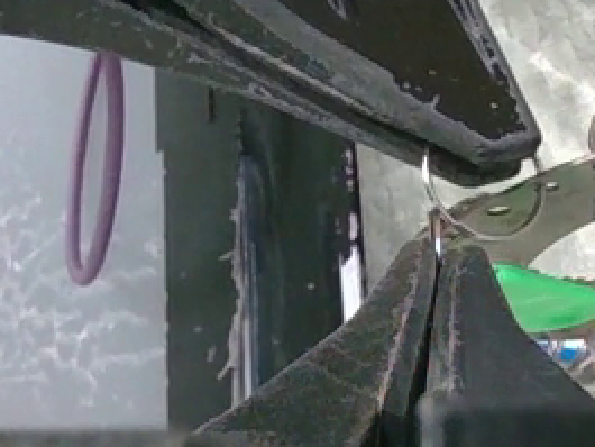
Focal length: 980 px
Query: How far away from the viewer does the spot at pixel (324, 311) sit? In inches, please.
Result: approx. 15.9 inches
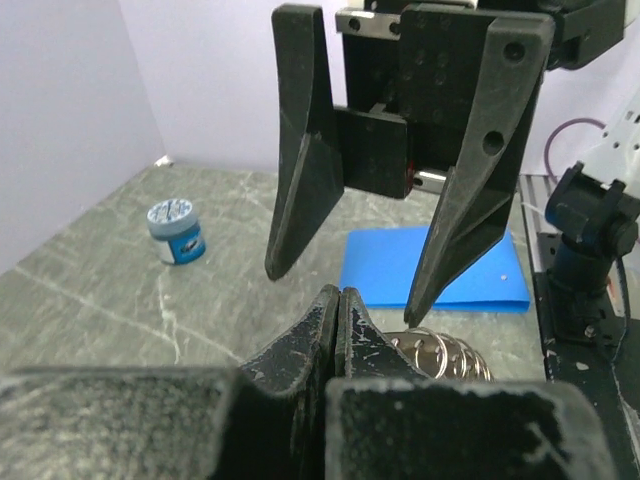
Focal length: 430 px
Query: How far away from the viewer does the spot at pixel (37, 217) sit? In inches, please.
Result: approx. 26.7 inches
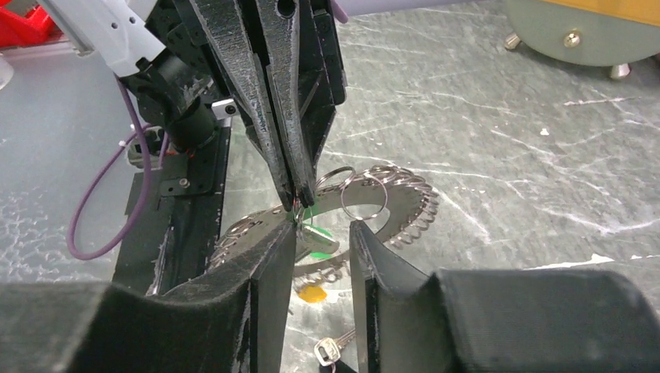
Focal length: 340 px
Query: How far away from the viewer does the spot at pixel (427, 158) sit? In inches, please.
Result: approx. 17.6 inches
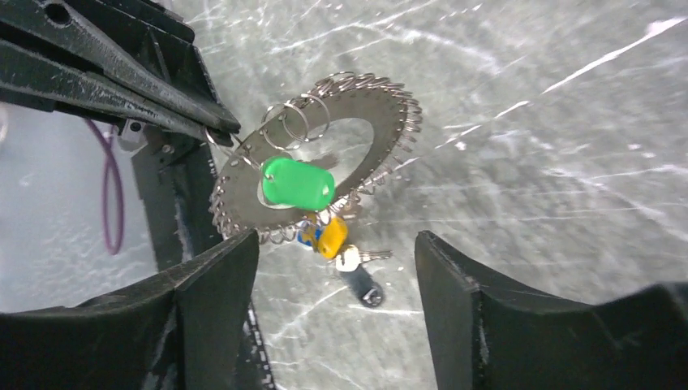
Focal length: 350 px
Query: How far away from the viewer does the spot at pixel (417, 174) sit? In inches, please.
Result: approx. 12.5 inches
